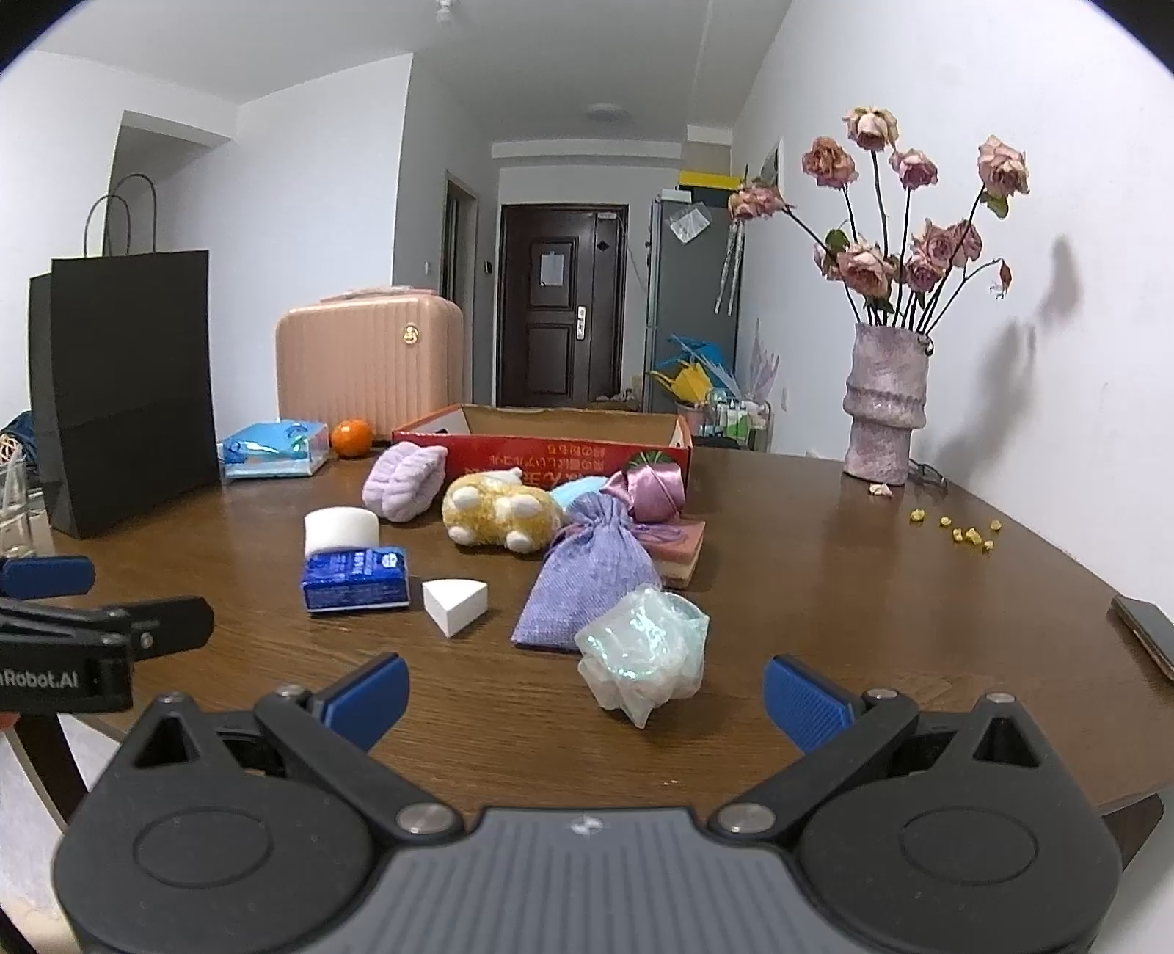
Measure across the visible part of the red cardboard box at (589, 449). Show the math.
True size ≈ 29.3 cm
Edge pixels: (416, 443), (690, 454)
Apparent size = √((690 - 416)² + (454 - 443)²) = 274 px
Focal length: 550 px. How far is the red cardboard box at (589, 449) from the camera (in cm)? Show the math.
Distance = focal length × true size / apparent size = 550 × 29.3 / 274 = 58.8 cm
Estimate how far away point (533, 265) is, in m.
4.638
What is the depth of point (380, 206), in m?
2.536
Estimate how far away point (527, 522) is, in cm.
43.6
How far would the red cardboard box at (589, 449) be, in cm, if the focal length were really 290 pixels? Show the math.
Distance = focal length × true size / apparent size = 290 × 29.3 / 274 = 31.0 cm
